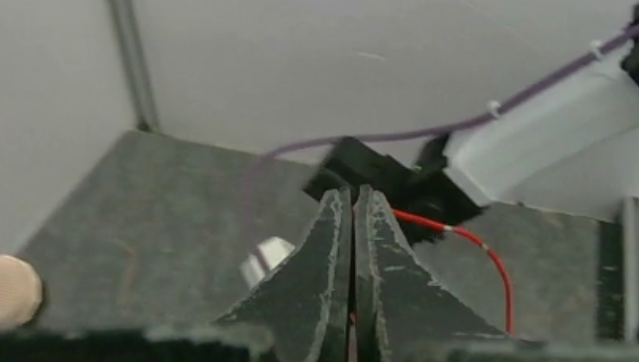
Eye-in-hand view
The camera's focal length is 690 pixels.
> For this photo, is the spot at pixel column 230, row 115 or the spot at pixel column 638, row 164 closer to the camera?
The spot at pixel column 638, row 164.
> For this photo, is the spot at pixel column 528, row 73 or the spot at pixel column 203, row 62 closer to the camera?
The spot at pixel column 528, row 73.
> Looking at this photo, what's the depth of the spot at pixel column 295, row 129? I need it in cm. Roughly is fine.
103 centimeters.
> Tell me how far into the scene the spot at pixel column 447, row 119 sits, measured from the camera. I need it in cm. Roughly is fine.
93 centimeters.
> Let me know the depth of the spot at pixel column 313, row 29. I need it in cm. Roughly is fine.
90 centimeters.
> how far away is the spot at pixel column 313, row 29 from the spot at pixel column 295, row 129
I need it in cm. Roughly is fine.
18 centimeters.
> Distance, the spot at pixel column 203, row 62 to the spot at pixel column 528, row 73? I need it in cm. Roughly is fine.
47 centimeters.
